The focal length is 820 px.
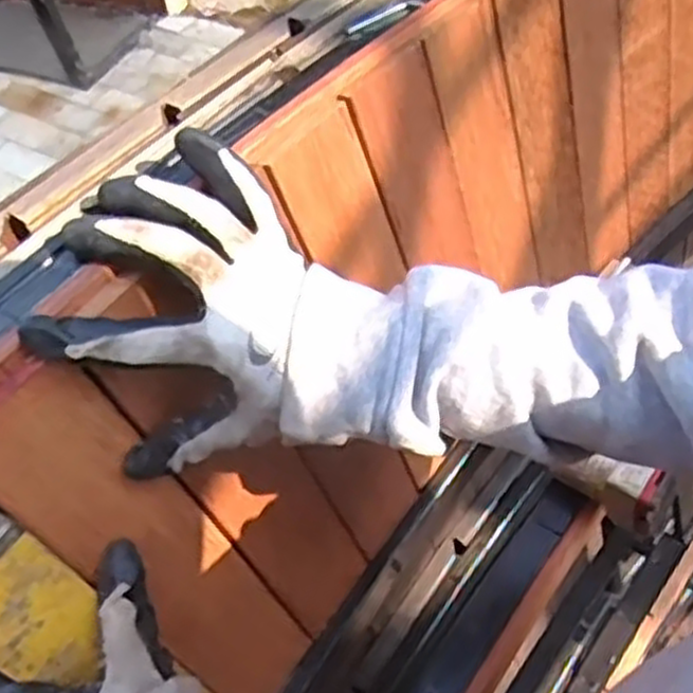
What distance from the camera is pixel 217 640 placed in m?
0.537

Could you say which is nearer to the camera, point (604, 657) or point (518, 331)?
point (518, 331)

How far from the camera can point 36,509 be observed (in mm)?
410

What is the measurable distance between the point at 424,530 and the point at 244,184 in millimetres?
514

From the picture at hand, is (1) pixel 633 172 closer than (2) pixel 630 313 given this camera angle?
No

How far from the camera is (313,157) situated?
1.518 feet

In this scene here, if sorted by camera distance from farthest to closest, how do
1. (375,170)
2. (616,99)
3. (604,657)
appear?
(604,657) > (616,99) > (375,170)

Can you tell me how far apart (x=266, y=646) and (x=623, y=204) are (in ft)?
1.583

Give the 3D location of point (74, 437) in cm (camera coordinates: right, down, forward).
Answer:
(-12.9, 4.2, 41.6)

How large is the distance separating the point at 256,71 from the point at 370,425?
0.228 metres

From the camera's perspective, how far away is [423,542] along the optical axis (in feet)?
2.760

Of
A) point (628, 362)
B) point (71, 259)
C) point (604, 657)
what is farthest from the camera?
point (604, 657)

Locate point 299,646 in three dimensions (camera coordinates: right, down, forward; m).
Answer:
(-0.030, 0.207, 0.605)

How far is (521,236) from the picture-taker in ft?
2.129

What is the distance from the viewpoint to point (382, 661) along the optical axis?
0.807 m

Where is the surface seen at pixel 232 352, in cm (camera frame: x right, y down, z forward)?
(-5.3, 0.2, 39.5)

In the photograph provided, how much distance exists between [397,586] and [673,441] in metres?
0.476

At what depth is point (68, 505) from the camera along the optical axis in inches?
16.68

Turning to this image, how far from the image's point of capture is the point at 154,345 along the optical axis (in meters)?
0.381

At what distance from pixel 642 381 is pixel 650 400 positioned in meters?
0.011

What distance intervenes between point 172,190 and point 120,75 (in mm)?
2250

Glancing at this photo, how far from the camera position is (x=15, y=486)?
398mm
